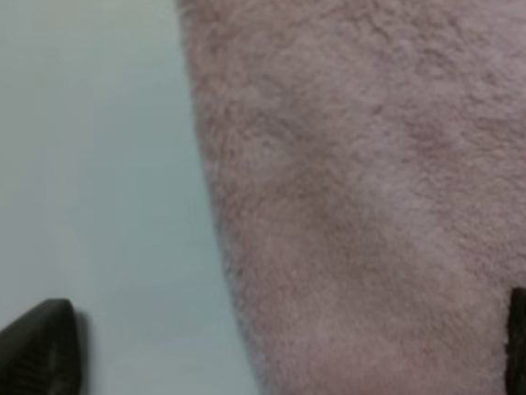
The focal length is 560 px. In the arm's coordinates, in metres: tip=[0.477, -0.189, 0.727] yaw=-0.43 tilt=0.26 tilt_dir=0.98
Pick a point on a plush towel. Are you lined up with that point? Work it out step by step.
Plush towel: at (380, 108)
Spot straight below the gripper: (290, 337)
Gap right in the picture ≈ 0.016 m
Gap up in the picture ≈ 0.048 m
Picture right, in the arm's axes = (cos(yaw), sin(yaw)) = (cos(-0.43), sin(-0.43)) = (0.909, -0.417)
Picture up, in the arm's axes = (-sin(yaw), cos(yaw)) = (0.417, 0.909)
Move = gap right * picture right + gap up * picture up = 0.016 * (0.909, -0.417) + 0.048 * (0.417, 0.909) = (0.035, 0.037) m
Target = tip + move = (0.477, -0.189) + (0.035, 0.037) = (0.512, -0.152) m
Distance to move = sqrt(0.035^2 + 0.037^2) = 0.051 m
Lined up (within 0.02 m)? 0.051 >= 0.02, so no
